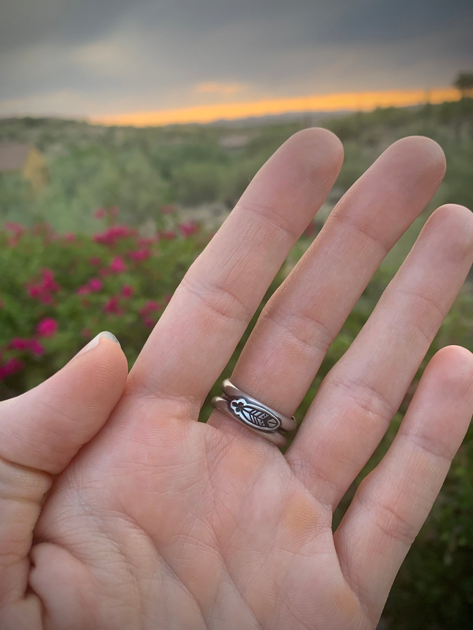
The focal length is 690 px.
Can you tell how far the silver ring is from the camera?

about 15.7 cm

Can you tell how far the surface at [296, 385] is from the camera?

about 16.4 cm

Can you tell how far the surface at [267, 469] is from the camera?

about 15.6 cm

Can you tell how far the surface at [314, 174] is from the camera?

about 16.0 cm

